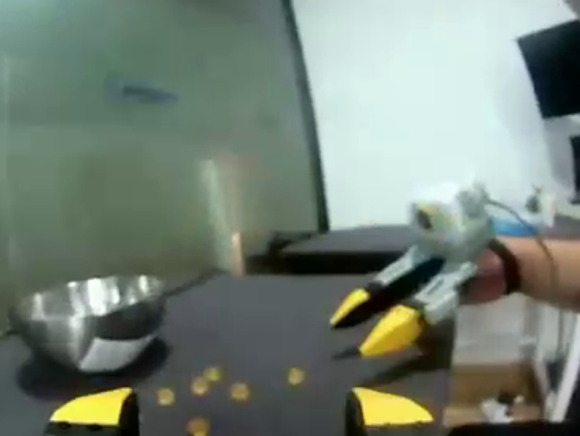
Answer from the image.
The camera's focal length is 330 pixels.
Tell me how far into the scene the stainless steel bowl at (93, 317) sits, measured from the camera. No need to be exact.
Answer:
26 cm
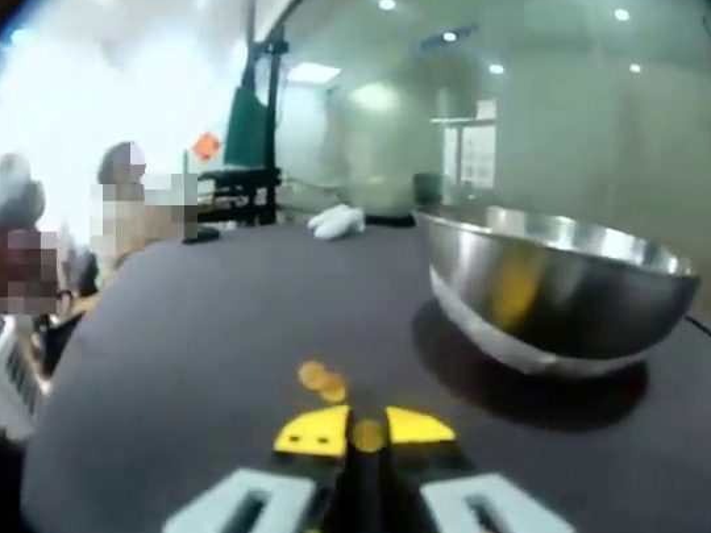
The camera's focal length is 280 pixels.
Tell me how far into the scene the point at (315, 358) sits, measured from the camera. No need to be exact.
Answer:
17 cm
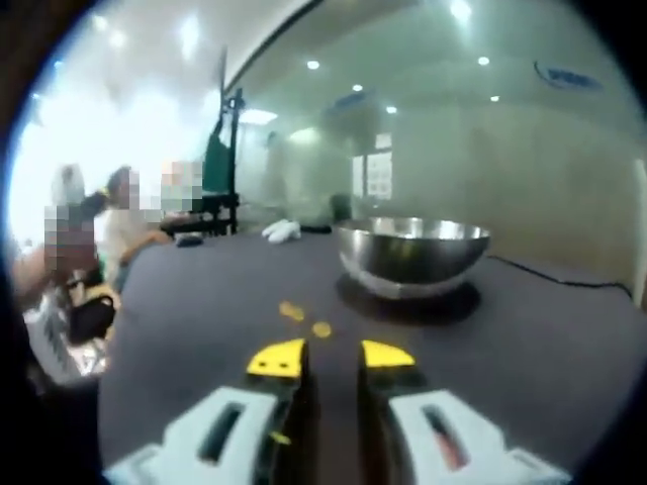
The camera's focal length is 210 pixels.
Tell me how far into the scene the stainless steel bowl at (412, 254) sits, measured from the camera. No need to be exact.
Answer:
17 cm
